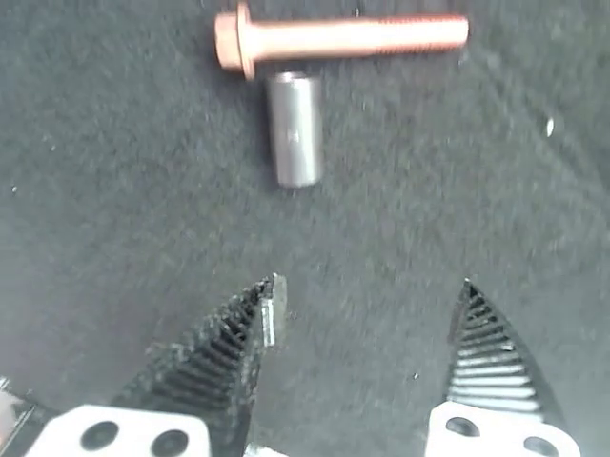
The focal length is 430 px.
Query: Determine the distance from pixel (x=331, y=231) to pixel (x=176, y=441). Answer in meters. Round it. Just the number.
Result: 0.12
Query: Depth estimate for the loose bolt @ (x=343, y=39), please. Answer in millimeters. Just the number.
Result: 141
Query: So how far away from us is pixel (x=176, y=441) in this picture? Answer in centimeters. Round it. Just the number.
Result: 7
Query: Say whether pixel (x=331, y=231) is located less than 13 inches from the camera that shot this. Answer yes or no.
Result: Yes
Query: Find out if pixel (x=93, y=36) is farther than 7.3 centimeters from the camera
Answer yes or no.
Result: Yes
